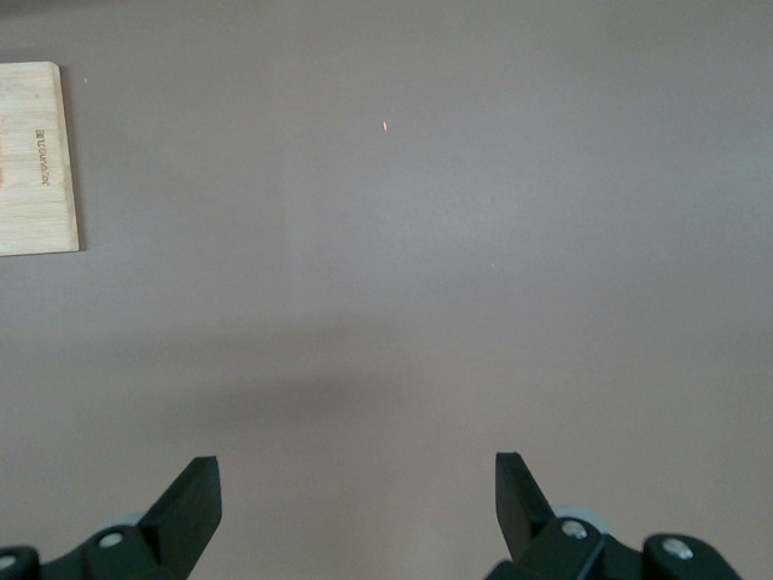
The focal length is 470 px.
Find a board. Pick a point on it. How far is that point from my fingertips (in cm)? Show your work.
Where the fingertips would meet: pixel (358, 462), depth ≈ 16.4 cm
Board: pixel (39, 224), depth ≈ 59.3 cm
Ahead = object depth - fingertip depth = 59.3 - 16.4 = 42.9 cm
Right of the fingertips ≈ -43.8 cm
Down from the fingertips ≈ -14.7 cm
Distance = √(ahead² + right² + down²) = √(42.9² + (-43.8)² + (-14.7)²) = 63.0 cm
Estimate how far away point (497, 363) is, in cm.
63.1
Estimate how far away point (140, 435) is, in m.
0.632
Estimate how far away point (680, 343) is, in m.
0.633
